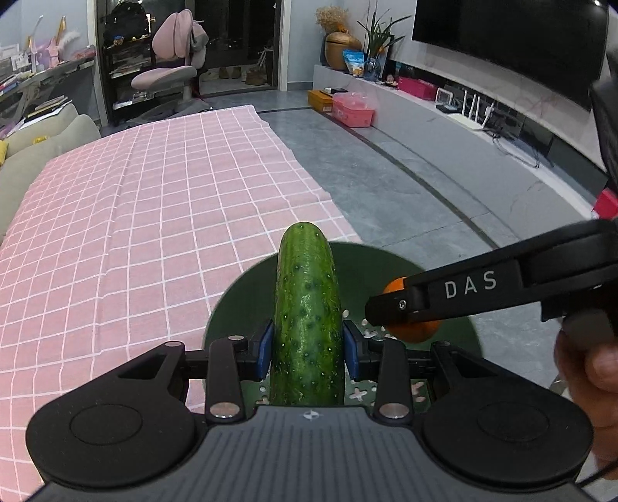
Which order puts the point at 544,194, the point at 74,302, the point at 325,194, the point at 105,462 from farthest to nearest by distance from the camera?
1. the point at 544,194
2. the point at 325,194
3. the point at 74,302
4. the point at 105,462

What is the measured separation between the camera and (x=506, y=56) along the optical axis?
88.2 centimetres

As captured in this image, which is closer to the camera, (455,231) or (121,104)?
(455,231)

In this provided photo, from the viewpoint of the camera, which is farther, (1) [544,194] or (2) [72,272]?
(1) [544,194]

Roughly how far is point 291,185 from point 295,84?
256.8cm

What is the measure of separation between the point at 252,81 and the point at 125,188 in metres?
2.956

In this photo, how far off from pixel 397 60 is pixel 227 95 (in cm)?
157.2

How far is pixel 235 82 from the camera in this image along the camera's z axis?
2828 millimetres

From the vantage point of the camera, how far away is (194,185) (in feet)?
1.451

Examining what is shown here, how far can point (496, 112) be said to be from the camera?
44.69 inches

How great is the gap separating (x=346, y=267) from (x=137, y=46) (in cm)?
253.3

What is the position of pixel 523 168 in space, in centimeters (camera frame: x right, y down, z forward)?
(92.6, -39.1, 95.8)

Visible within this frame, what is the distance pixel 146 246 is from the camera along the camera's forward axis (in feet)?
1.098

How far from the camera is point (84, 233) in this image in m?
0.346

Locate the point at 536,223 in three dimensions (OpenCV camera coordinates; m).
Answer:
(0.993, -0.156, 0.979)

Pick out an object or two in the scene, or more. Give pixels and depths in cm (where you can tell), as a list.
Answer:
- green colander bowl (240, 301): 21.2 cm
- orange (413, 330)
- green cucumber (306, 316): 12.4 cm
- pink checked tablecloth (154, 216): 38.0 cm

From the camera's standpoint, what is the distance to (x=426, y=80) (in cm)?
157.3

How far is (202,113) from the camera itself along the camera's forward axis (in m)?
0.726
